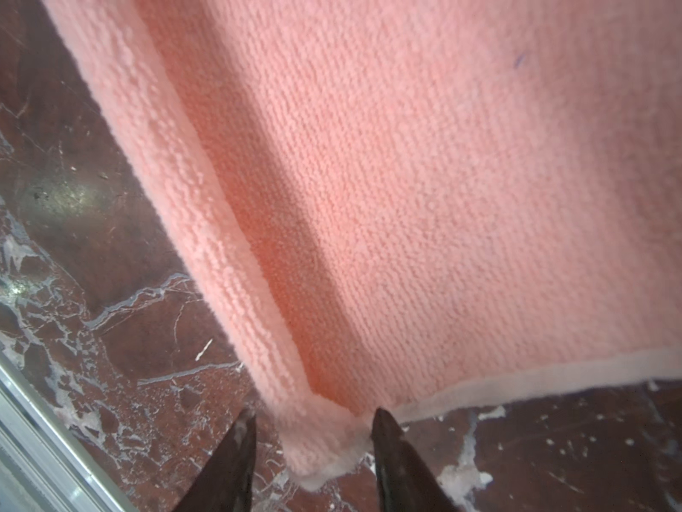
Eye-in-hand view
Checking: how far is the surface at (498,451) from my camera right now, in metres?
0.122 metres.

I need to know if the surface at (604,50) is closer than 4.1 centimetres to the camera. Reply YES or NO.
NO.

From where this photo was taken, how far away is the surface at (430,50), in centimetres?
8.4 centimetres.

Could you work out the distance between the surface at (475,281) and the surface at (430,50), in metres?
0.066 metres.

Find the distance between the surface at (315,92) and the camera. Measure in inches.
3.6 inches.

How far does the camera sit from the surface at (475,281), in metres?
0.099 metres.

